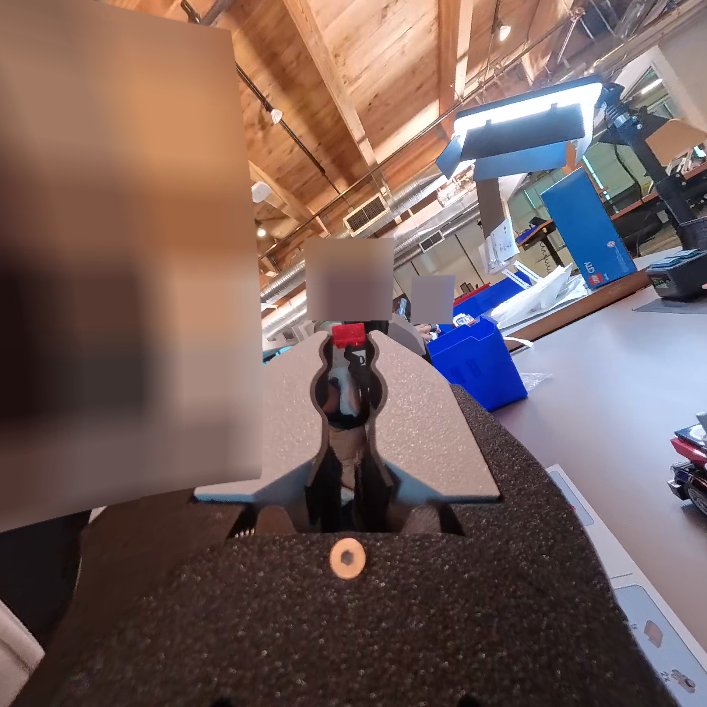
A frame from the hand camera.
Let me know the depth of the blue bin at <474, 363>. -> The blue bin at <474, 363> sits about 38.2 cm away.
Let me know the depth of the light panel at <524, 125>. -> The light panel at <524, 125> sits about 62.4 cm away.
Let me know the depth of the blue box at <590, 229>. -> The blue box at <590, 229> sits about 57.4 cm away.
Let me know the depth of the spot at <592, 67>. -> The spot at <592, 67> sits about 364.2 cm away.
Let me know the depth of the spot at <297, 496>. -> The spot at <297, 496> sits about 7.0 cm away.
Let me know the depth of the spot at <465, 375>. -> The spot at <465, 375> sits about 39.0 cm away.
